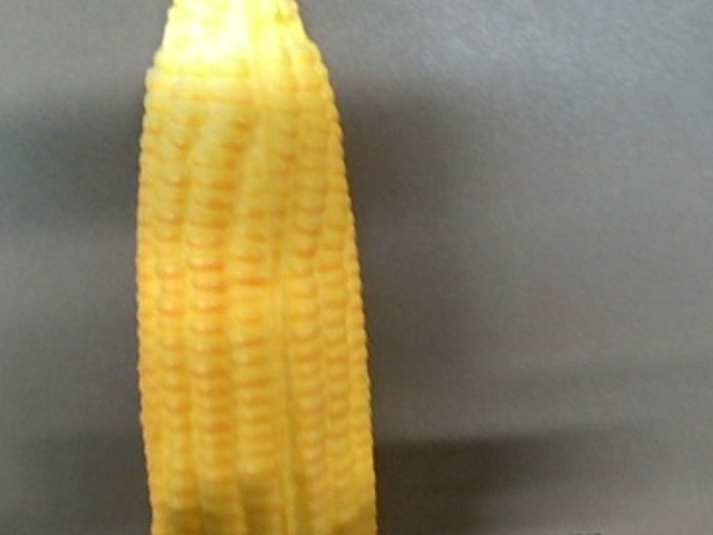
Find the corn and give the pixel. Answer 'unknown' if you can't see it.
[251, 383]
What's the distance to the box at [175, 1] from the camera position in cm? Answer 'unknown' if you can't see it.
unknown
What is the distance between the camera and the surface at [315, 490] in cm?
15.4
